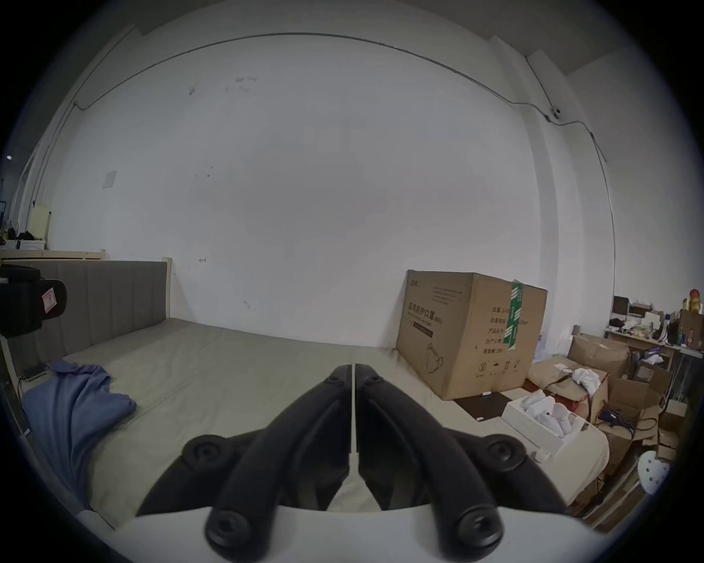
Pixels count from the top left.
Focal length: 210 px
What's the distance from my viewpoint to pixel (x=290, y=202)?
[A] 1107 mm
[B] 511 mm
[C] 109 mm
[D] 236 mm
[A]
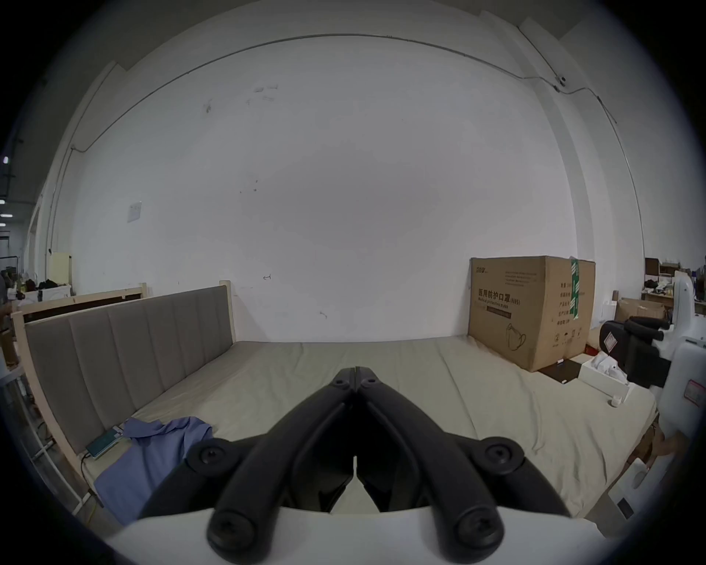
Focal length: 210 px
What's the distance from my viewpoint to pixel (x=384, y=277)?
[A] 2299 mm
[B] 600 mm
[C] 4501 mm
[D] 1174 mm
[D]
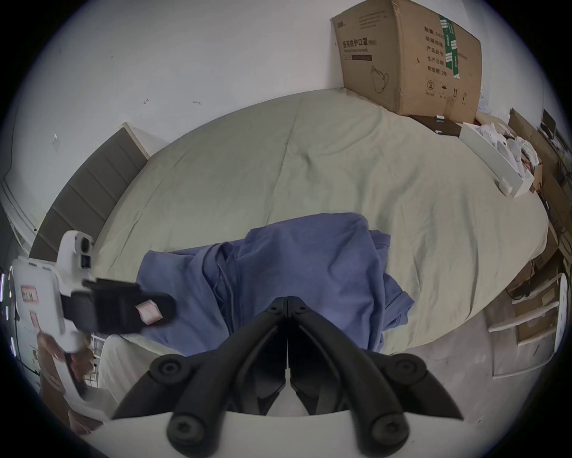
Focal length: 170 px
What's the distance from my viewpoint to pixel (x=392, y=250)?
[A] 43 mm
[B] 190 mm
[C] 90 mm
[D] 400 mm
[B]
